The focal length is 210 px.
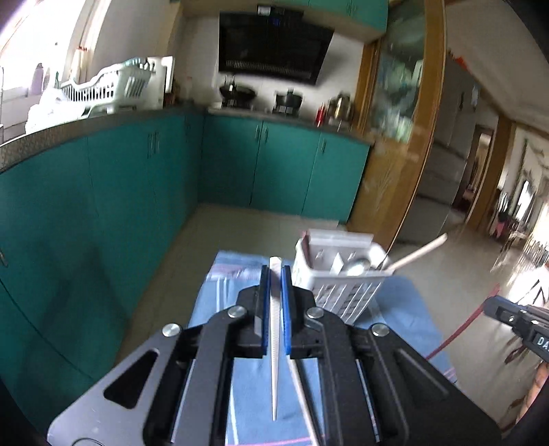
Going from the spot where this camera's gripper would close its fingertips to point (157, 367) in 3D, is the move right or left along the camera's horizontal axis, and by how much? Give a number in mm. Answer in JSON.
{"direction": "left", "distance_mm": 36}

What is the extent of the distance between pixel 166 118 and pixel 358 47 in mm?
1952

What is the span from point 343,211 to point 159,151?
1.458 metres

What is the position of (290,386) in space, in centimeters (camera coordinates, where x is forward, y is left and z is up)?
(23.6, -2.3, -24.8)

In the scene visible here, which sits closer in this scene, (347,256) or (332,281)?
(332,281)

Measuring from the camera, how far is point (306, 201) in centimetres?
167.2

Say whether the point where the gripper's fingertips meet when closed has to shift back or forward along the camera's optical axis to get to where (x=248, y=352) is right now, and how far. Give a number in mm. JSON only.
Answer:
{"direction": "back", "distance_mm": 65}

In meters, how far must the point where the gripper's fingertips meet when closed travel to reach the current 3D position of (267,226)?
1.441

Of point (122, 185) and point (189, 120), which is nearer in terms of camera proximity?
point (122, 185)

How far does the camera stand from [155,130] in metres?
0.718

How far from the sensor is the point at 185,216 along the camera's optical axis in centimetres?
133.8

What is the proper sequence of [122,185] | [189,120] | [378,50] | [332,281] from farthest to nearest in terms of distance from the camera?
[378,50] > [189,120] > [122,185] > [332,281]

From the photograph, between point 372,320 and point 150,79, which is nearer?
point 372,320

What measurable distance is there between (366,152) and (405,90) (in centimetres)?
59.9

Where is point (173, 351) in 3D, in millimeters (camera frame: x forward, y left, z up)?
(55, 34, -45)

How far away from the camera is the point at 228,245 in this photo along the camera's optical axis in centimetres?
129.4

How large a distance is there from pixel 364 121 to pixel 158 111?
1656 mm

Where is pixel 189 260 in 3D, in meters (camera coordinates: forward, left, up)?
(1.095, 0.474, -0.240)

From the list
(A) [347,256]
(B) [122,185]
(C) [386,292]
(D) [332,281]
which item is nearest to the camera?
(D) [332,281]

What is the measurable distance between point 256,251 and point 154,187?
0.727 metres

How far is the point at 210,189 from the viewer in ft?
5.195

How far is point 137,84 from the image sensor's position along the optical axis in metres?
0.560

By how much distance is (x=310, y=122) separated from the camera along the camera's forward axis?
1.431 m

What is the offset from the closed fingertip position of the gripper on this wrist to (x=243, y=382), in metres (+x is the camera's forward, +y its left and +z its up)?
(0.102, 0.044, -0.201)

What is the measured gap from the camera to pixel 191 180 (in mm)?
1349

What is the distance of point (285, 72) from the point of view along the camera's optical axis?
5.033 feet

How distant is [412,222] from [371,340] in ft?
6.479
